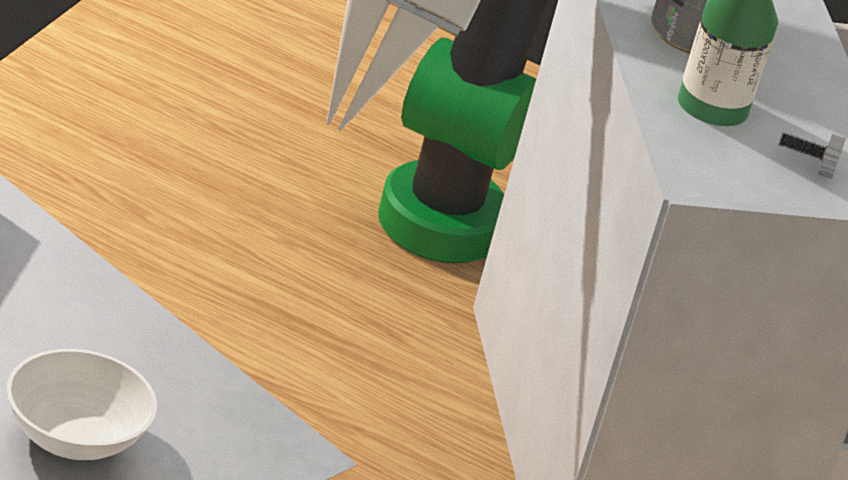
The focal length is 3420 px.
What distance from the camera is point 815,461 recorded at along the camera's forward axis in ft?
7.89

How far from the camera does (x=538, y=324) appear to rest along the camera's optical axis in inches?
99.13

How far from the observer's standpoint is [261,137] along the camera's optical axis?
2.84 metres

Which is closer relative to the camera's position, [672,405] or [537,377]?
[672,405]

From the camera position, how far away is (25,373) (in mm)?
2470

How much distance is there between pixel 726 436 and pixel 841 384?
88 millimetres

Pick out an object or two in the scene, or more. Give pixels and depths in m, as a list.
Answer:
- bolt [817,151]: 2.310 m

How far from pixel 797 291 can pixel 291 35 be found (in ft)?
2.59

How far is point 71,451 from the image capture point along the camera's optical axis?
2.42 m

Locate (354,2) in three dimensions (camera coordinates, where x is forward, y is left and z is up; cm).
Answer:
(241.7, 4.9, 16.8)

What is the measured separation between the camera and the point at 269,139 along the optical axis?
2.84 m

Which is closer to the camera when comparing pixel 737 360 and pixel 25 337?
pixel 737 360

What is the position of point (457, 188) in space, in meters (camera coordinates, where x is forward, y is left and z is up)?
(2.726, -0.027, 0.041)

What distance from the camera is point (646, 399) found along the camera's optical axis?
234.8 cm

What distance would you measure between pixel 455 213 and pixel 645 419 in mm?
428

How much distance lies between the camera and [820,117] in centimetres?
237.9

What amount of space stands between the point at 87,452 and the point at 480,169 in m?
0.46
